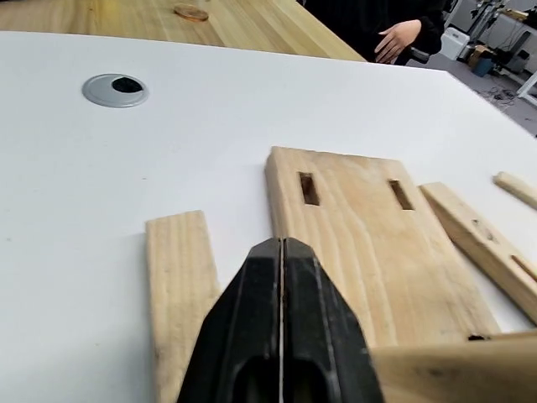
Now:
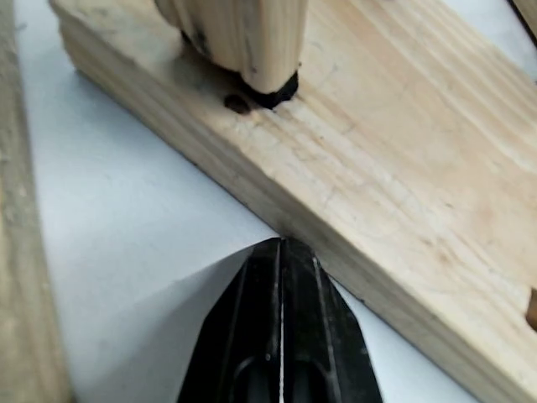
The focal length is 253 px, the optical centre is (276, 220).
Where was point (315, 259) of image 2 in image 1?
on the gripper
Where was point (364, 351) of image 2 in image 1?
on the gripper
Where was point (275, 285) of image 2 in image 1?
on the gripper
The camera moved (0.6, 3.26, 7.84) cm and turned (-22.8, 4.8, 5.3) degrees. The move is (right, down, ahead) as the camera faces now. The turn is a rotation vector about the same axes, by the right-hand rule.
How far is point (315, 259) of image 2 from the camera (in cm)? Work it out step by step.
Match in image 1: it moves with the camera, so can't triangulate
Depth by eye ≈ 7.9 cm
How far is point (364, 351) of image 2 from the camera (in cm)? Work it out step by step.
Match in image 1: it moves with the camera, so can't triangulate
Depth by eye ≈ 5.7 cm
